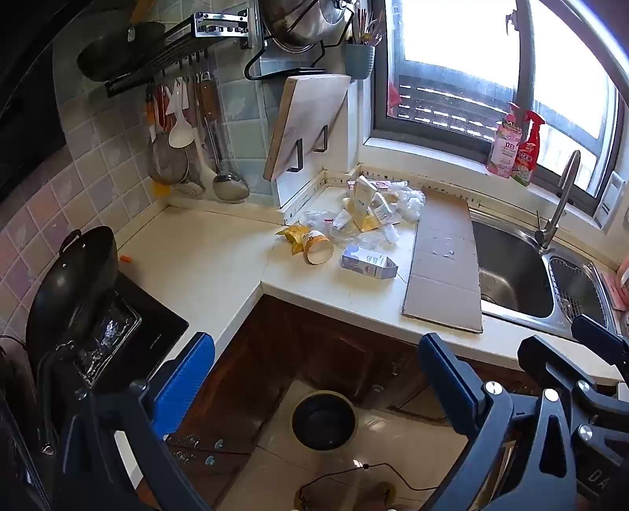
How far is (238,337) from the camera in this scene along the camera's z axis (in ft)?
1.644

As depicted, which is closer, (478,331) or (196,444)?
(478,331)

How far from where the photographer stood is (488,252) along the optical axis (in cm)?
66.8

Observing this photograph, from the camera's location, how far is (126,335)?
0.386m

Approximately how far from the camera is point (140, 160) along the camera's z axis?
24.02 inches

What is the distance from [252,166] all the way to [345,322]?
1.351 feet

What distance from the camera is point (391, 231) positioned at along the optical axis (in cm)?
54.1

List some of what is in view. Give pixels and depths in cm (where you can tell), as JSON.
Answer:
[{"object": "small lilac carton", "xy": [368, 262], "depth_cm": 46.1}, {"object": "cutting board", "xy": [306, 122], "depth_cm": 44.9}, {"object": "paper cup", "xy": [319, 246], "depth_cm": 49.1}, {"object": "round black bin", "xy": [324, 420], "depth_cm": 88.2}, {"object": "yellow wrapper", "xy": [292, 234], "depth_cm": 52.7}, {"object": "black wok", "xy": [71, 283]}]

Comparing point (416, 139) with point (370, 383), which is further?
point (416, 139)

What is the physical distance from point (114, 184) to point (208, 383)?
0.665 m

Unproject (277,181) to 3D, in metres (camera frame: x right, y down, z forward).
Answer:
(-0.084, -0.203, 0.549)

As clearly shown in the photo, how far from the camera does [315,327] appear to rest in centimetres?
54.8

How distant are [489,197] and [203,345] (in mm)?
885

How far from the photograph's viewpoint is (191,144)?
49.3cm

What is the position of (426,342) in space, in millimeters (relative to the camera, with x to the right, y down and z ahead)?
(53, 35, 100)

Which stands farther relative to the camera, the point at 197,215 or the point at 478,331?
the point at 197,215

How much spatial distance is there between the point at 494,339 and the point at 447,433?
2.640ft

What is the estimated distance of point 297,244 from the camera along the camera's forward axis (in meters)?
0.525
